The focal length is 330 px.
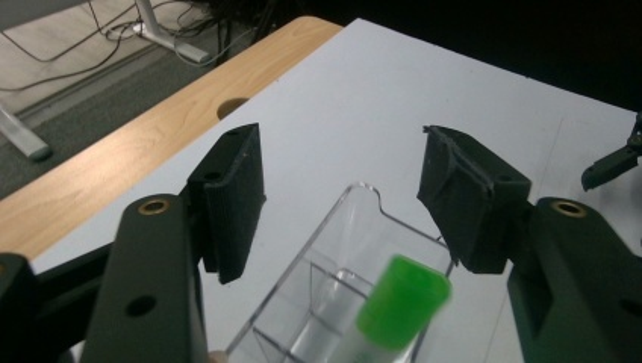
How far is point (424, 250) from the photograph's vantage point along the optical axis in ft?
0.573

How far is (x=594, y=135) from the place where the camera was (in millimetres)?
353

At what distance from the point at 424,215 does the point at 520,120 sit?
18.6 centimetres

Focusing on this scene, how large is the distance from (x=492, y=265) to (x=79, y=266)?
102mm

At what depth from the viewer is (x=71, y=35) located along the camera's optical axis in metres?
1.629

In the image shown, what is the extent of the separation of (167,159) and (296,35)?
289mm

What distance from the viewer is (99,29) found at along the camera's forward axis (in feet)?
5.480

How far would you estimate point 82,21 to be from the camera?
1722 mm

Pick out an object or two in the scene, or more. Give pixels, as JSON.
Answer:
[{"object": "green cap", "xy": [402, 300]}, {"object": "clear rack", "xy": [333, 250]}]

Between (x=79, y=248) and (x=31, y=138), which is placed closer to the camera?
(x=79, y=248)

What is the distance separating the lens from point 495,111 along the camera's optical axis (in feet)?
1.222

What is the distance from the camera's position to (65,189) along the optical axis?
30.5 cm

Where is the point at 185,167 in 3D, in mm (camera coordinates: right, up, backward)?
(-126, 14, -304)

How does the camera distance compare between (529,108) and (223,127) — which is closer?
(223,127)

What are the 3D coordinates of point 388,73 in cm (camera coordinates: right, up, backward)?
(8.4, 13.6, -41.2)

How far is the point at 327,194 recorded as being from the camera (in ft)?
0.957

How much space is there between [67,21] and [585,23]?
2227 mm

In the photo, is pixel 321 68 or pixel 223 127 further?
pixel 321 68
